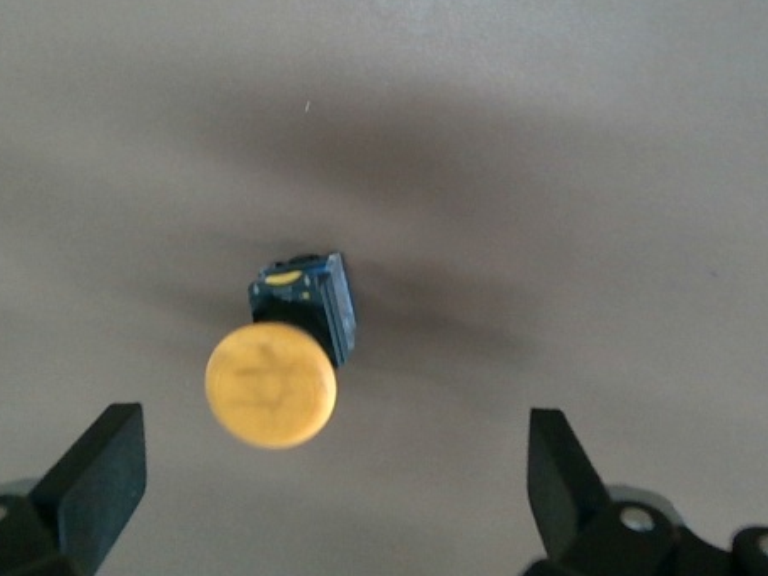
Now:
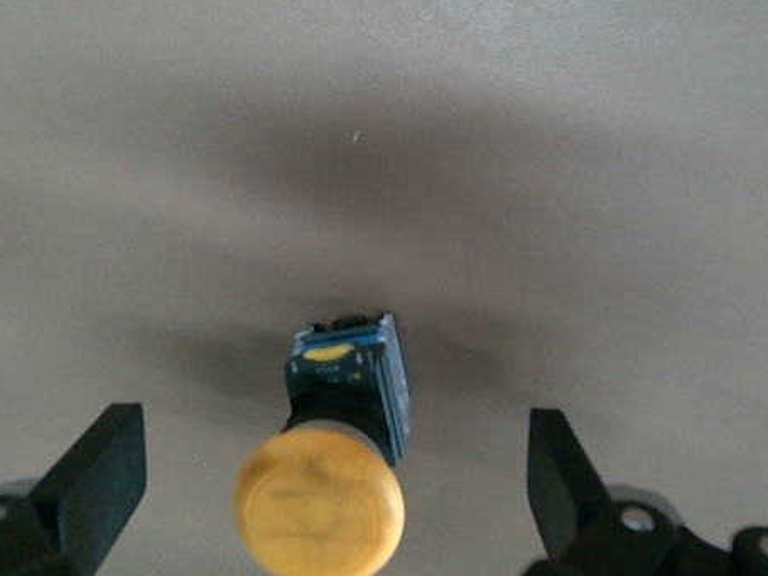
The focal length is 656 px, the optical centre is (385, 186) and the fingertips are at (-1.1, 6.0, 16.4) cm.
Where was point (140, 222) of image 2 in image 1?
[131, 180]
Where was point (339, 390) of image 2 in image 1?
[291, 306]
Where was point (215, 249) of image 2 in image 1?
[193, 202]
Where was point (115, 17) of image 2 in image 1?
[106, 9]
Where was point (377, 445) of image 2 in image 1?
[317, 341]
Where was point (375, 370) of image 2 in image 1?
[320, 291]
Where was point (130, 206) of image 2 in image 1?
[122, 167]
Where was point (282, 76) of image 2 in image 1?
[247, 58]
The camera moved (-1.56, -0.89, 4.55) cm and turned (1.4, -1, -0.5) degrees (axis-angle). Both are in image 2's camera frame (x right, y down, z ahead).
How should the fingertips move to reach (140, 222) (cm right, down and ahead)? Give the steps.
Match in image 1: (131, 180)
Lens distortion: small
With the camera's turn undone = (131, 180) rotated by (-1.4, 1, 0.5) degrees = (144, 194)
Disparity in y = 194 − 222 = -28 px
Pixels from centre = 194 − 186 = 8 px
Depth = (focal length × move down − pixels from centre × move ahead) / disparity = (656 × (-0.89) − 8 × 4.55) / (-28) = (-583.84 − 36.4) / (-28) = -620.24 / (-28) = 22.2 cm
Right of the camera = (x − centre x) × depth / focal length = (140 − 385) × 22.2 / 656 = -8.3 cm
Down from the camera = (y − centre y) × depth / focal length = (222 − 186) × 22.2 / 656 = 1.2 cm
From the fingertips = (right, down, depth) − fingertips = (-8.3, 1.2, 22.2) − (-1.1, 6.0, 16.4) = (-7.2, -4.8, 5.8) cm
Between the fingers? no
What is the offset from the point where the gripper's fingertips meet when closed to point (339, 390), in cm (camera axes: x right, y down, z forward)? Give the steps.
Match in image 1: (291, 306)
Lens distortion: small
With the camera's turn undone = (291, 306) rotated by (-1.4, 1, 0.5) degrees = (301, 322)
Disparity in y = 322 − 390 = -68 px
Pixels from centre = 322 − 186 = 136 px
Depth = (focal length × move down − pixels from centre × move ahead) / disparity = (656 × (-0.89) − 136 × 4.55) / (-68) = (-583.84 − 618.8) / (-68) = -1202.64 / (-68) = 17.7 cm
Right of the camera = (x − centre x) × depth / focal length = (339 − 385) × 17.7 / 656 = -1.2 cm
Down from the camera = (y − centre y) × depth / focal length = (390 − 186) × 17.7 / 656 = 5.5 cm
From the fingertips = (right, down, depth) − fingertips = (-1.2, 5.5, 17.7) − (-1.1, 6.0, 16.4) = (-0.1, -0.5, 1.3) cm
Between the fingers? maybe
